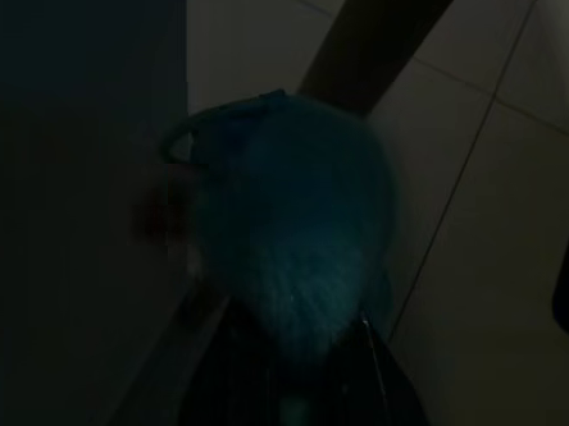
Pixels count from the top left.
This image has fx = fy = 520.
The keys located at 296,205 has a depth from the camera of 3.3 in.
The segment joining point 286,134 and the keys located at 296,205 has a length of 0.5 in.
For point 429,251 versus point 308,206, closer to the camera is point 308,206.
